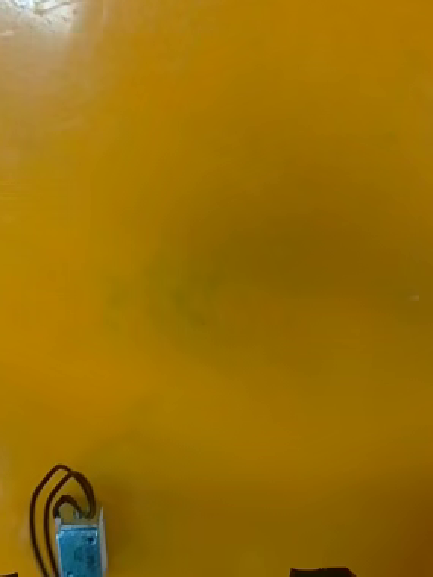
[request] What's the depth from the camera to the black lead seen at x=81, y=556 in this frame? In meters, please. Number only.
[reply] 0.136
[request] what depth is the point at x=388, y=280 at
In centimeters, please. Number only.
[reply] 14.1
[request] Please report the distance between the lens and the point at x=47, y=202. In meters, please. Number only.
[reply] 0.125
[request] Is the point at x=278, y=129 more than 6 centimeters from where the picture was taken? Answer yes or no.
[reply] yes
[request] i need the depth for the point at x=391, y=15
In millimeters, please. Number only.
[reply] 126
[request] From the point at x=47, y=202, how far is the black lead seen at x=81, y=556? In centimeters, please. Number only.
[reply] 8.2
